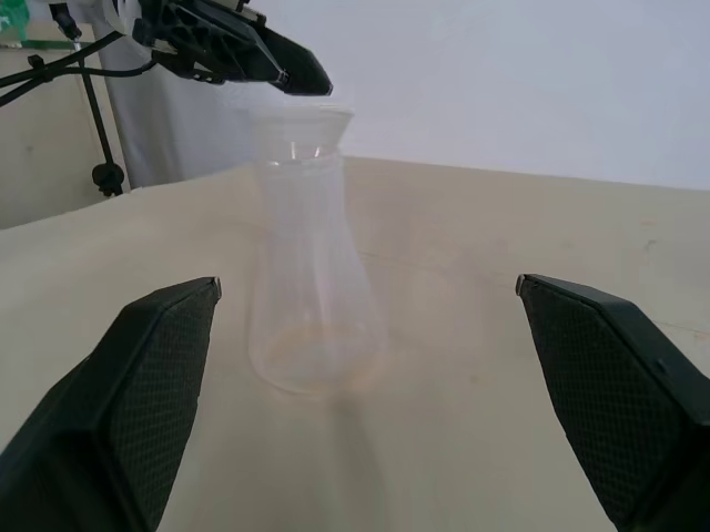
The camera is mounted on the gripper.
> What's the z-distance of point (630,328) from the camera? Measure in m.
0.068 m
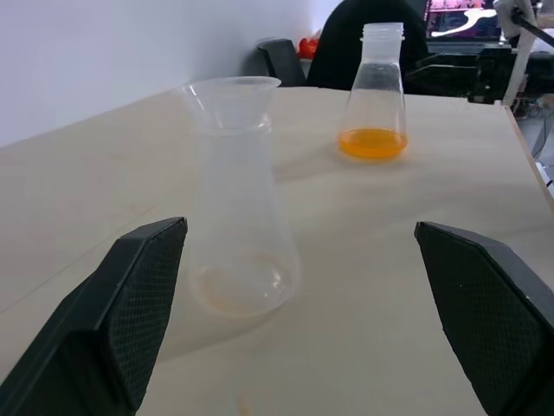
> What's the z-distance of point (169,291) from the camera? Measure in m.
0.085 m
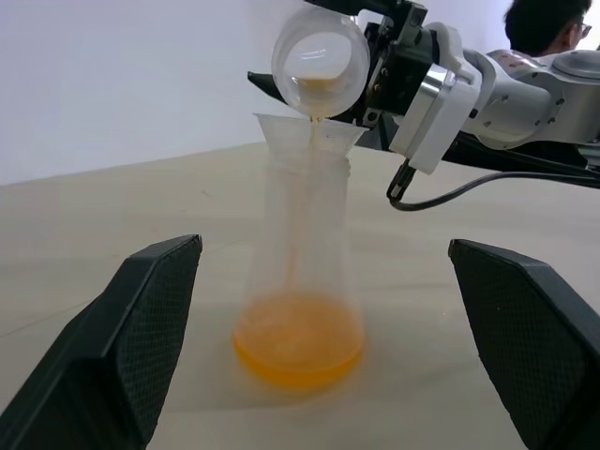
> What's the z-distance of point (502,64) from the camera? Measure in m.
0.256 m
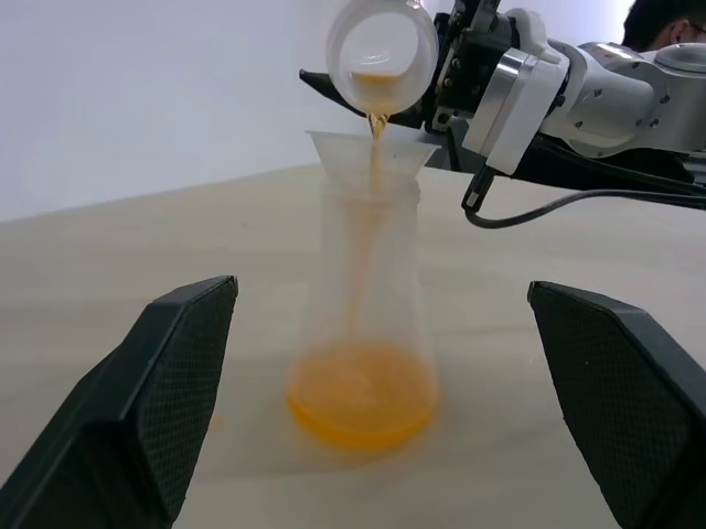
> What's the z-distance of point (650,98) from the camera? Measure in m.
0.259 m
